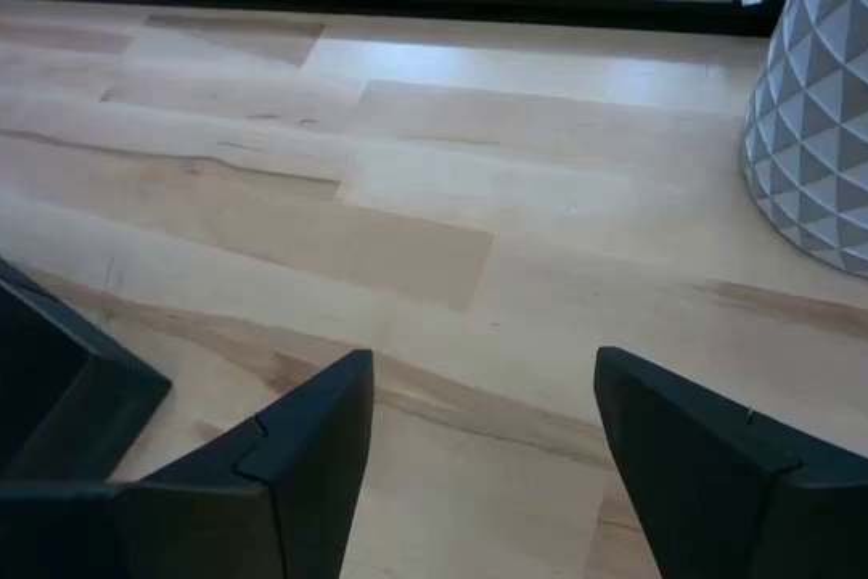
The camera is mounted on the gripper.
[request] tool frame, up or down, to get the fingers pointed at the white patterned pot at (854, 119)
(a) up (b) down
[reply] (a) up
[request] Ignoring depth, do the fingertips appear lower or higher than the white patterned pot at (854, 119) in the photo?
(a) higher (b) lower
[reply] (b) lower
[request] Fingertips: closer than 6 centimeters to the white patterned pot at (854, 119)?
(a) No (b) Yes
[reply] (a) No
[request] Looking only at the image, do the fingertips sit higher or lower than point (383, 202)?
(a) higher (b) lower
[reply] (b) lower
